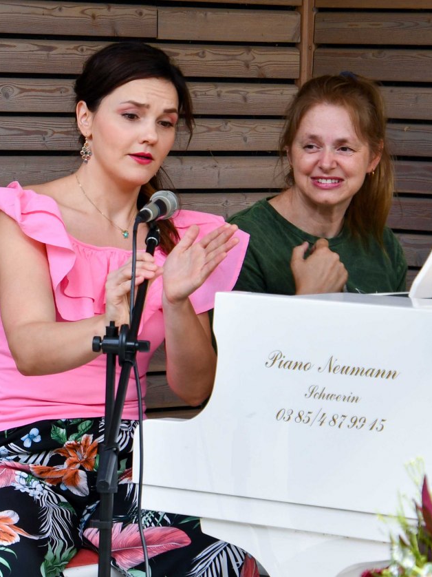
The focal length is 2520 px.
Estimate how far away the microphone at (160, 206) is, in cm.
402.9
